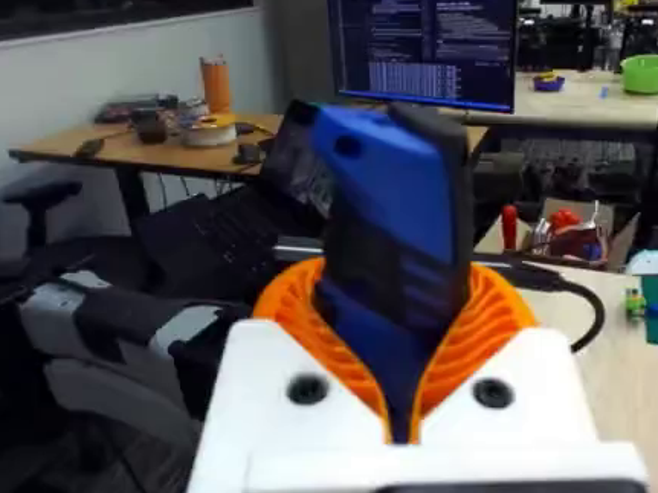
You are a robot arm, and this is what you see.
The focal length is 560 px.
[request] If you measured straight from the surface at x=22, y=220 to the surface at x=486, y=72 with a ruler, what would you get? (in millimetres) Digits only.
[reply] 1831
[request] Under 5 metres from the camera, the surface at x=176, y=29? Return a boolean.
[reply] true
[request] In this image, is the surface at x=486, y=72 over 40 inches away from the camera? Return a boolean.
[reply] true
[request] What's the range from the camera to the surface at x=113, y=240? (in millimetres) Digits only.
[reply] 2001
